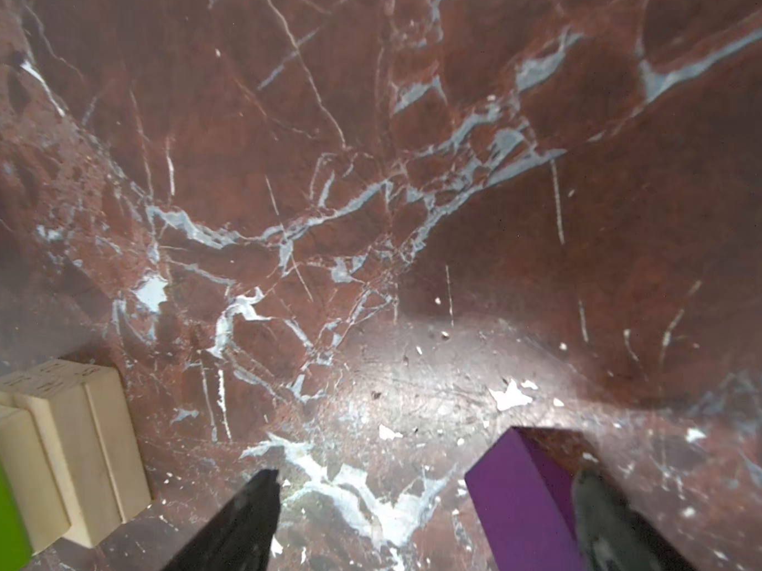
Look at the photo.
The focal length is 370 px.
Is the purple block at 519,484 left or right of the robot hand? right
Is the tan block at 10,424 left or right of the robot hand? left
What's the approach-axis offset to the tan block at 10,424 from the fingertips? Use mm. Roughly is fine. 55mm
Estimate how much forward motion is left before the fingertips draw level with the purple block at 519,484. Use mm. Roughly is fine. 14mm
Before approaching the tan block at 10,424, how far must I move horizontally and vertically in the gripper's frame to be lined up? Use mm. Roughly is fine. 174mm left; 38mm down
